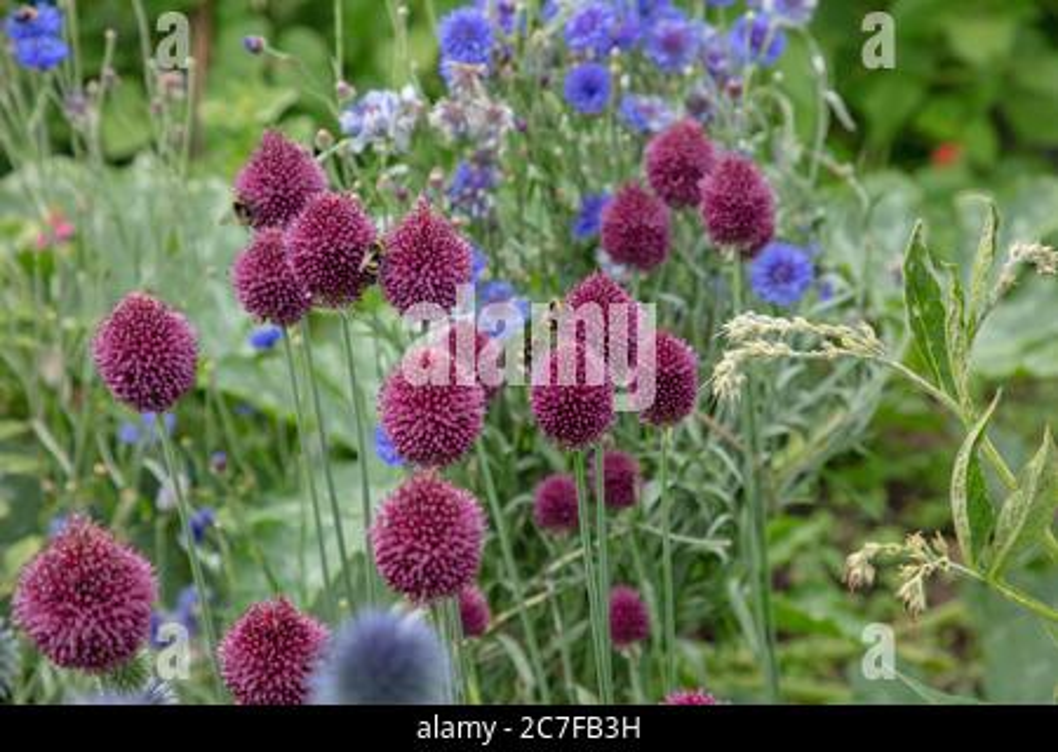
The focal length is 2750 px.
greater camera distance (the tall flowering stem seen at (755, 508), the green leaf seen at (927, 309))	tall flowering stem
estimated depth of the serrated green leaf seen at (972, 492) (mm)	815
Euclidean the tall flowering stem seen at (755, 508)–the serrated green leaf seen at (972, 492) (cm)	17.9
